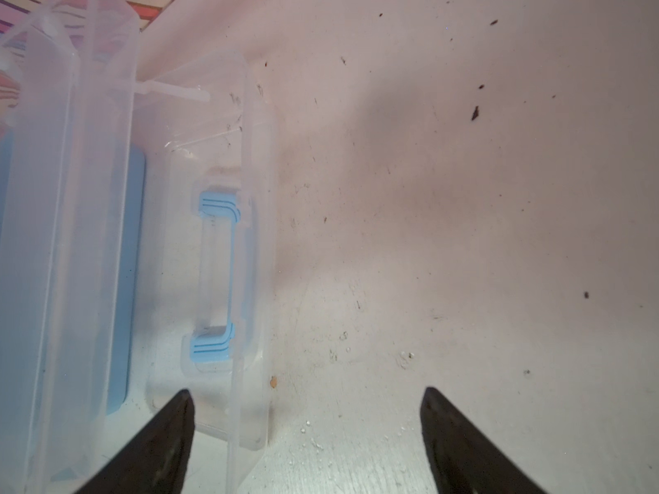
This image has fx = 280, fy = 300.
Which is closest to the camera between pixel column 271, row 373 and pixel column 482, row 163? pixel column 482, row 163
How far from the camera would you say pixel column 587, row 42 is? Measure in m. Number only. 0.158
Which is the more distant of pixel column 601, row 193 and pixel column 213, row 356? pixel column 213, row 356
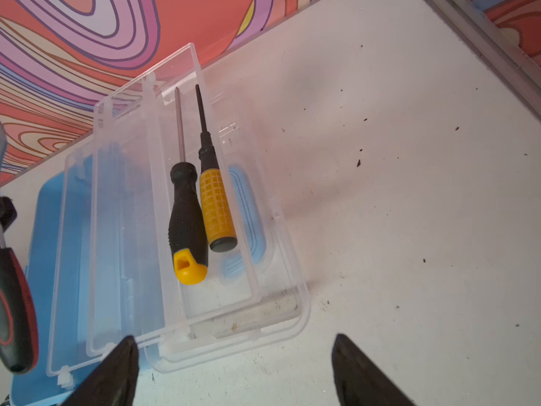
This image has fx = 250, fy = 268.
Which is closest to the camera between pixel column 468, row 303 and pixel column 373, row 141? pixel column 468, row 303
How far from the camera would you say pixel column 222, row 47 is? Measure in m. Number only. 0.438
Which is the more distant of pixel column 57, row 193 and pixel column 284, row 372? pixel column 57, row 193
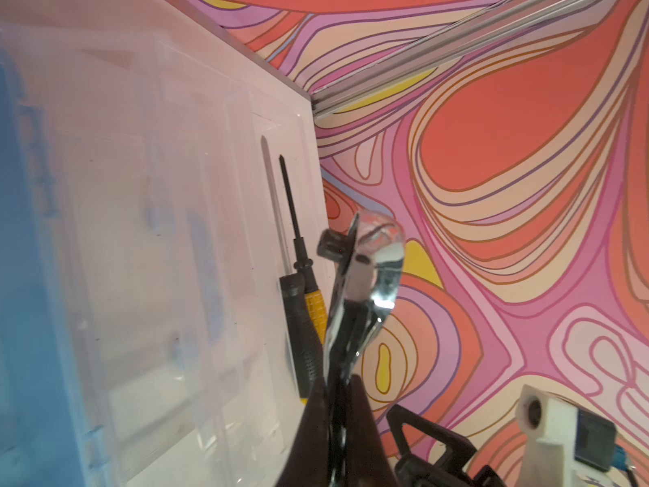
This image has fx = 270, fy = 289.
Which is closest to the camera between pixel column 28, row 414 and pixel column 312, row 461? pixel column 312, row 461
How far from the camera would you say pixel column 443, row 420 is? Measure in m. Number only. 0.493
Which is the more distant of pixel column 454, row 245 and pixel column 24, row 25? pixel column 454, row 245
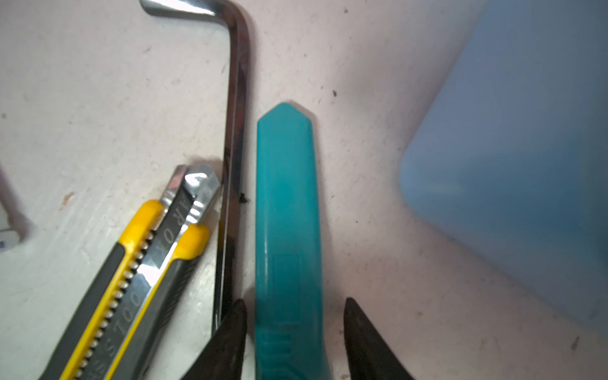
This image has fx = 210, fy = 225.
How far from the camera would you say pixel column 248, row 75 is? Measure in m. Number only. 0.094
